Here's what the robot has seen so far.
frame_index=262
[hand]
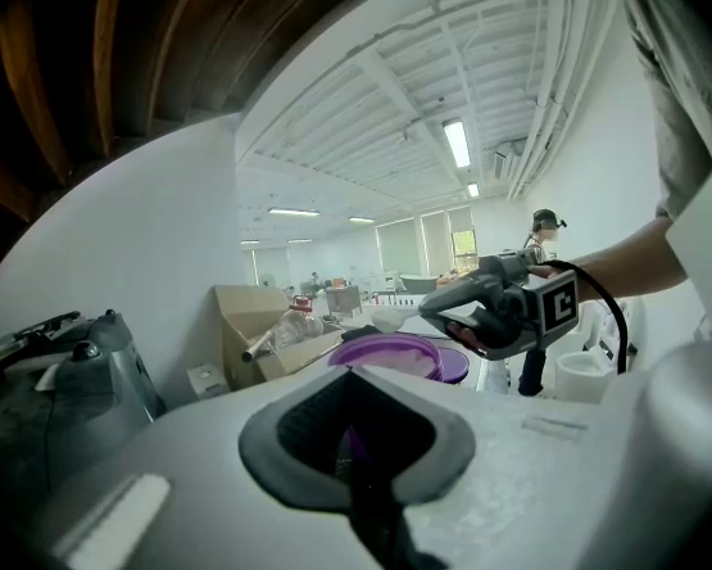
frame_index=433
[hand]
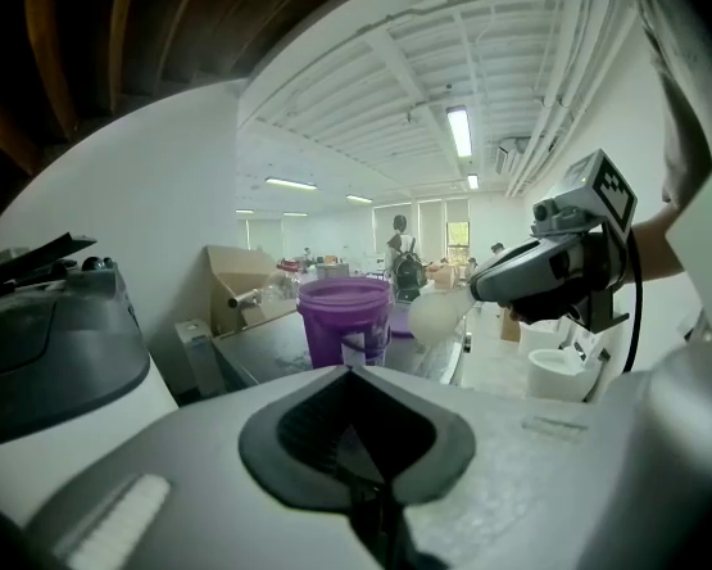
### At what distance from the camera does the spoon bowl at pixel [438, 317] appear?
16.1 centimetres

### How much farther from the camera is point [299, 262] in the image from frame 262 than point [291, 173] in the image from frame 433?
177.7 centimetres

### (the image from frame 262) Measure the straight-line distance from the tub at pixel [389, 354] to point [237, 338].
78.8 centimetres

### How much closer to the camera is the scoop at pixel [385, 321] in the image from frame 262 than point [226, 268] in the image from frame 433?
87.6 centimetres

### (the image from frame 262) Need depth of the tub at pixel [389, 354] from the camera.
31.6 centimetres

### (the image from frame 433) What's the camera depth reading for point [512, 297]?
13.9 centimetres

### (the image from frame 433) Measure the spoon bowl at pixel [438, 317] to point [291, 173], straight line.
419.2 centimetres

